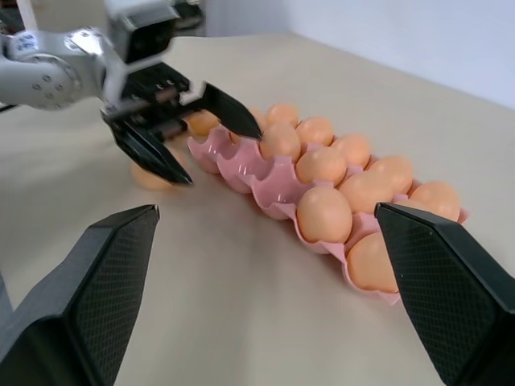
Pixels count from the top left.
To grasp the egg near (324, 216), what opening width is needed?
Close to 4.1 cm.
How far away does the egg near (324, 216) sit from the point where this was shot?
I'd say 23.0 cm.
